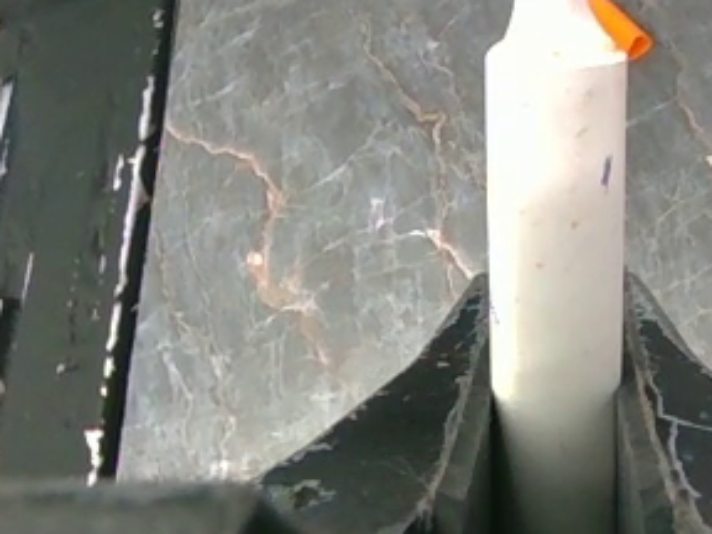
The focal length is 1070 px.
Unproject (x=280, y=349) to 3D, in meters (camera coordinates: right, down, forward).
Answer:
(-0.023, 0.027, 0.376)

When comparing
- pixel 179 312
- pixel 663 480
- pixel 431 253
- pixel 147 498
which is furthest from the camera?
pixel 179 312

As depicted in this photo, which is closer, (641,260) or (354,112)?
(641,260)

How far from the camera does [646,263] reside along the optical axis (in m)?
0.343

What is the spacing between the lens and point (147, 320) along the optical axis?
40.0cm

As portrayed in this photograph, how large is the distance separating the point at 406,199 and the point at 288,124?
6.2 cm

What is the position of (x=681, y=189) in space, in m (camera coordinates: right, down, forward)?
(0.110, -0.026, 0.350)

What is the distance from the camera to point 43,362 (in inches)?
16.01

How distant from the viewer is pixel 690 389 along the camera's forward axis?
97mm

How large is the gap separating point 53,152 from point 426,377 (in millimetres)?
367

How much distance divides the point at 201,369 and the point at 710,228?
178 mm

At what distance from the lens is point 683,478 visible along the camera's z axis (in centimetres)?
7.6

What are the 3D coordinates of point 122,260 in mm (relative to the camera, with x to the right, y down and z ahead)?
(-82, -3, 414)

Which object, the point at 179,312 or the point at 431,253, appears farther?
the point at 179,312

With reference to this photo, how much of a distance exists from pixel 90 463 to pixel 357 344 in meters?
0.096

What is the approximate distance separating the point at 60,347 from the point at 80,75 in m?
0.119

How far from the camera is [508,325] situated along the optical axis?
9.9 cm

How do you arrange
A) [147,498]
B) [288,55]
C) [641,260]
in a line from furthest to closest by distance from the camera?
[288,55] > [641,260] > [147,498]

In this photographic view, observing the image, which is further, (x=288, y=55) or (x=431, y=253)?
(x=288, y=55)

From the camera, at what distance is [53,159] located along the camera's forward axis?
0.445m

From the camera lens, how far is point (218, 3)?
45.6 cm

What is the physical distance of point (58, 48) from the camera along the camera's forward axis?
0.469m

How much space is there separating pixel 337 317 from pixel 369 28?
0.122 metres
